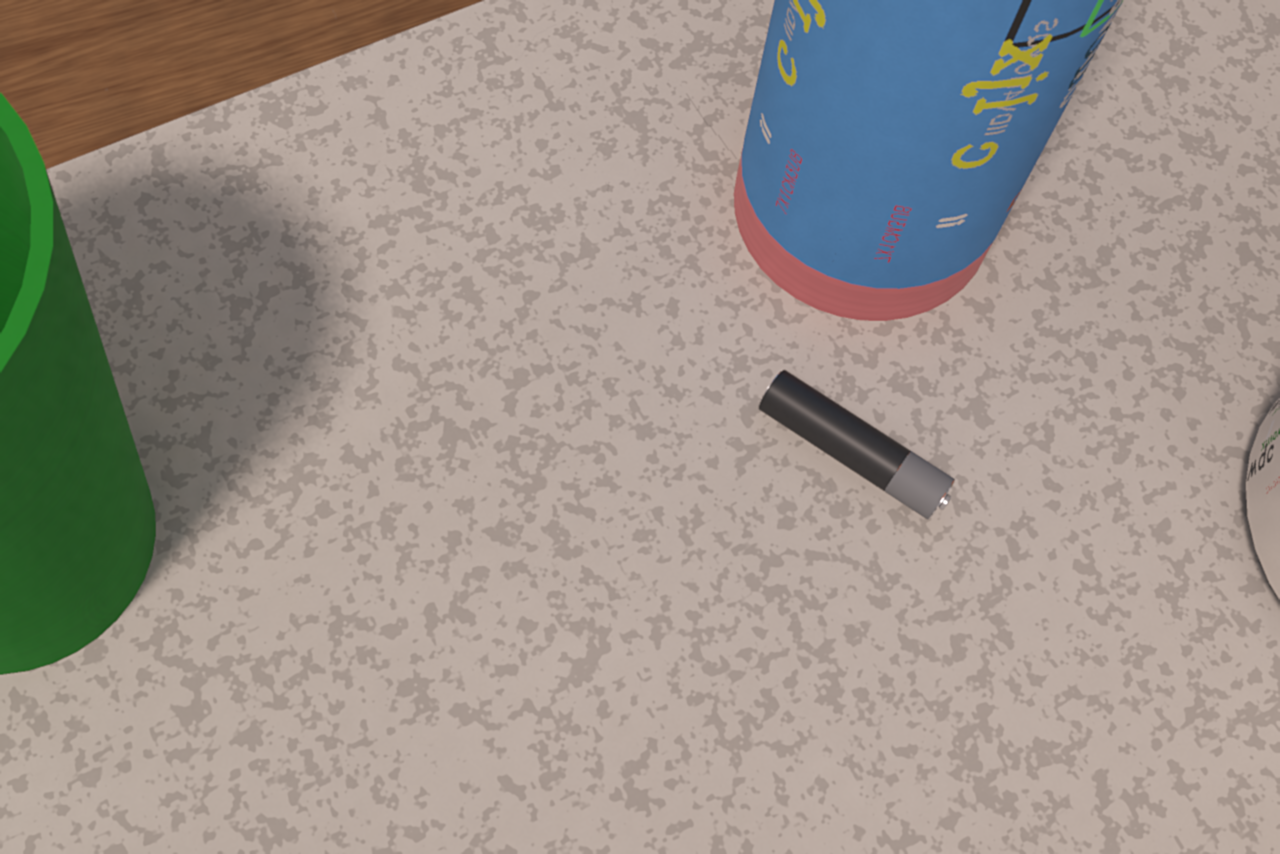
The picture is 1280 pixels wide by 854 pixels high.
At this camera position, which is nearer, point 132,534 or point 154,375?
point 132,534

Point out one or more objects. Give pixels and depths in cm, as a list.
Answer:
- battery (856, 444): 31.2 cm

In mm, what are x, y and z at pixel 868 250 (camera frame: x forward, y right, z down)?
(310, 48, -37)

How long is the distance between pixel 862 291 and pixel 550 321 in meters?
0.070

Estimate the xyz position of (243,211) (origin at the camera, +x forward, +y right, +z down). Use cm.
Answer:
(33.8, -9.1, -4.9)

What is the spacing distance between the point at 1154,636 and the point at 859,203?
11.0 centimetres

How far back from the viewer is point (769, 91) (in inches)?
11.73

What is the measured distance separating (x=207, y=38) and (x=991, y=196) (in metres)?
1.139

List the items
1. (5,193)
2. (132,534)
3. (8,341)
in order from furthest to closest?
(132,534) > (5,193) > (8,341)

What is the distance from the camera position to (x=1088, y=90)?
368 millimetres

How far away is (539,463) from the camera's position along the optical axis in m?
0.317

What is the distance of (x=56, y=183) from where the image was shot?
0.338 m

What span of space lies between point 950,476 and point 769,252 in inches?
2.56

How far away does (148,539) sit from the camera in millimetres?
296

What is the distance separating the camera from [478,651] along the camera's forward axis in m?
0.299

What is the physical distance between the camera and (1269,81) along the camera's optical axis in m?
0.373

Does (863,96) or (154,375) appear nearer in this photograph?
(863,96)

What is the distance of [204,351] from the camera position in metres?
0.322
